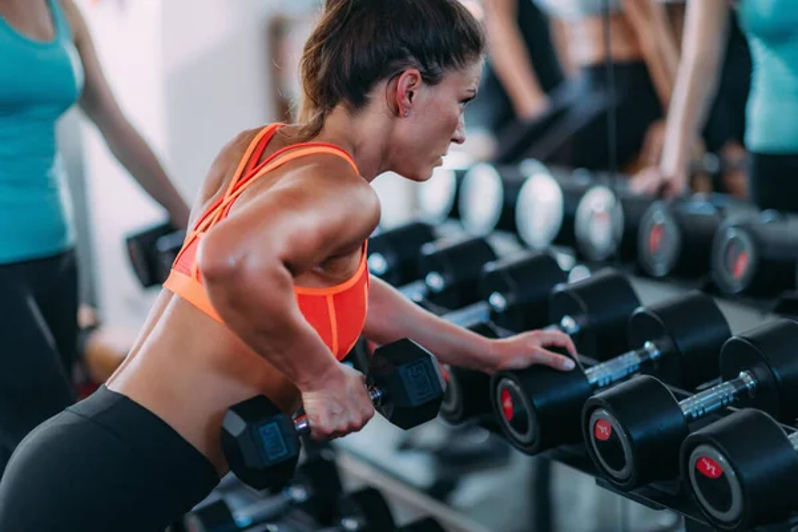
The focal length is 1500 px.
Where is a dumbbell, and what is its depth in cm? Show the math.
Pixel: (659, 353)
Opposite edges: (502, 424), (725, 318)
Span in pixels = sqrt((725 - 502)**2 + (424 - 318)**2) = 247 px
True span ~ 32.2 cm
Distance = focal length * true span / span in pixels = 1500 * 32.2 / 247 = 195.5 cm
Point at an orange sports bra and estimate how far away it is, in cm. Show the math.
Pixel: (313, 302)
Opposite edges: (228, 188), (353, 345)
Span in pixels = sqrt((353 - 228)**2 + (345 - 188)**2) = 201 px
True span ~ 21.4 cm
Distance = focal length * true span / span in pixels = 1500 * 21.4 / 201 = 159.7 cm
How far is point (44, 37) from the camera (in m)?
1.995
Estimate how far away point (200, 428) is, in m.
1.581
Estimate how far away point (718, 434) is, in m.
1.666
